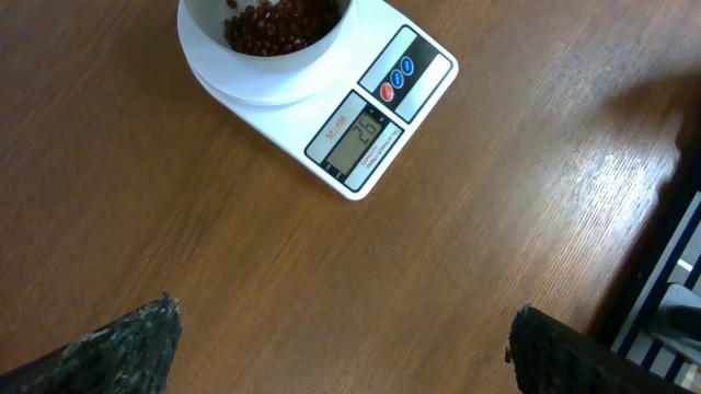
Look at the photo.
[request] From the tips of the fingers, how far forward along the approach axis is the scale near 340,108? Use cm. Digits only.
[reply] 22.4
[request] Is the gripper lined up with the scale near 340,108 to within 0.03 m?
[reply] Yes.
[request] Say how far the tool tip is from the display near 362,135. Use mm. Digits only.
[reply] 216
